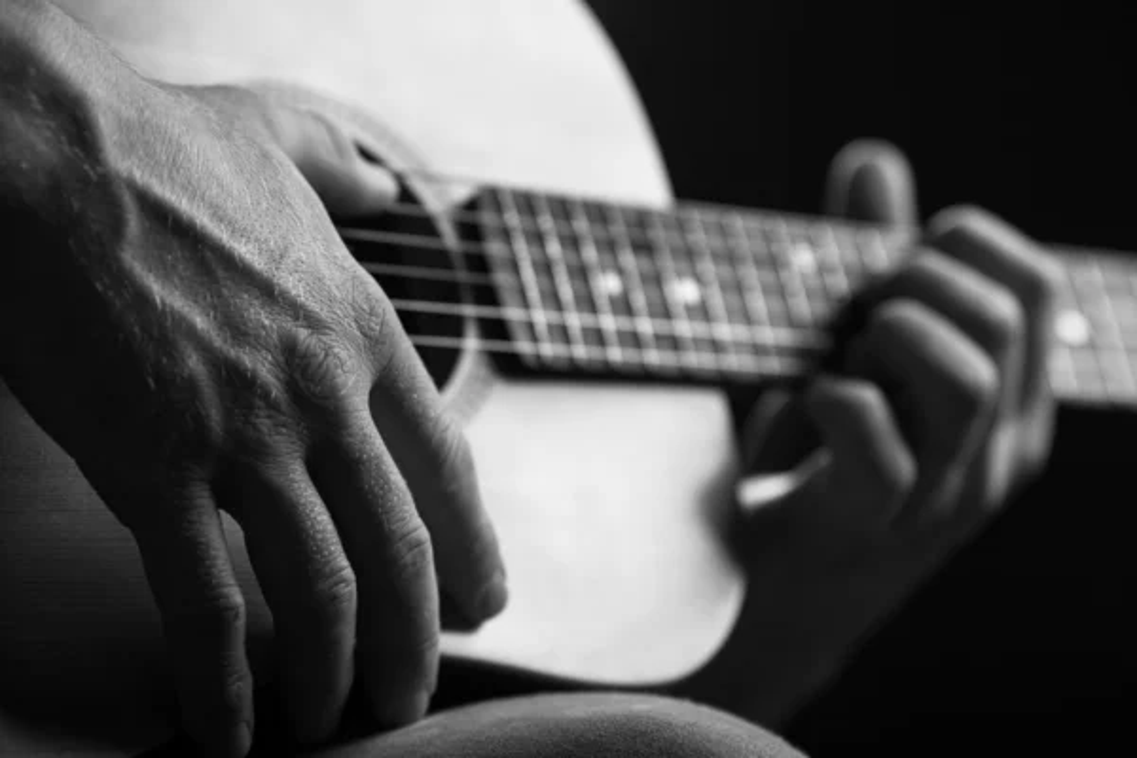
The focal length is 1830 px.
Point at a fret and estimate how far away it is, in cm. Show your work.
Location: (527, 273)
Edges: (505, 190), (550, 360)
Size in pixels = sqrt((550 - 505)^2 + (360 - 190)^2) = 176 px
Real size ≈ 5.5 cm
Distance = focal length * real size / size in pixels = 1830 * 5.5 / 176 = 57.2 cm
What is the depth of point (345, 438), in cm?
42.9
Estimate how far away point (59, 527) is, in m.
0.446
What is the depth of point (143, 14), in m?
0.519
